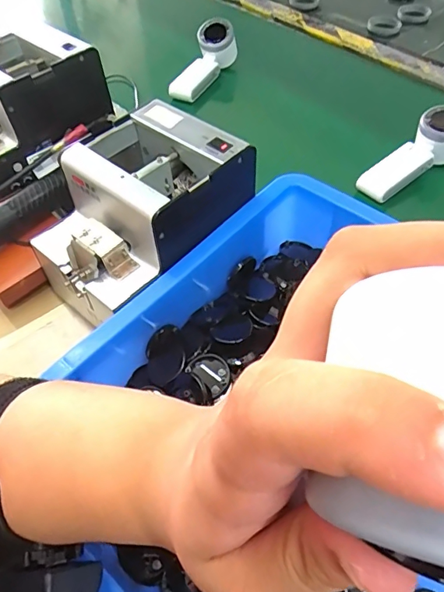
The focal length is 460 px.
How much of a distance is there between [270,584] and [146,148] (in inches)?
16.51

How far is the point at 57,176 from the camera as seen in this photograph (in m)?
0.50

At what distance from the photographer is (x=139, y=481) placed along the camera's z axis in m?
0.19

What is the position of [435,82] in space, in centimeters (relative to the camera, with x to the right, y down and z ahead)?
(34.6, -34.6, 74.7)

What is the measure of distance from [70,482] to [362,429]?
6.43 inches

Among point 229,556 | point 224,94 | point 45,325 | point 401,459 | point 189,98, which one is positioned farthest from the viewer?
point 224,94

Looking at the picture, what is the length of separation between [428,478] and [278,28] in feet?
3.27

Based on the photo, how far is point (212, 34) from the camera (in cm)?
75.1

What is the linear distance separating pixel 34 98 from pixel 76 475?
17.65 inches

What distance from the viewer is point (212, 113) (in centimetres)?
78.5

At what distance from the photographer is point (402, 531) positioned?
0.08 metres

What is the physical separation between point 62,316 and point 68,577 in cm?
29.3

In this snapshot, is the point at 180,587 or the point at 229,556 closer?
the point at 229,556

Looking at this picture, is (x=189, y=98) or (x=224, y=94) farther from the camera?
(x=224, y=94)

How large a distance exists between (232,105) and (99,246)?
54.2 centimetres

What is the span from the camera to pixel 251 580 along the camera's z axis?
131mm

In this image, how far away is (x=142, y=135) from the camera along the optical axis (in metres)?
0.46

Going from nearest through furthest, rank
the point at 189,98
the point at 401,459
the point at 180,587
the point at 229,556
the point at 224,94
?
1. the point at 401,459
2. the point at 229,556
3. the point at 180,587
4. the point at 189,98
5. the point at 224,94

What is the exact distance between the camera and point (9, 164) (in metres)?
0.52

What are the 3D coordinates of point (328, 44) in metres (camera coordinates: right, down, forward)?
(0.195, -0.462, 0.848)

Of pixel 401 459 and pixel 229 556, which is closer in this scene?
pixel 401 459

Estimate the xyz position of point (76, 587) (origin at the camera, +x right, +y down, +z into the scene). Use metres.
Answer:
(-0.072, 0.143, 0.226)

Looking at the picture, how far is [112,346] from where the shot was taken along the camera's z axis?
1.224ft
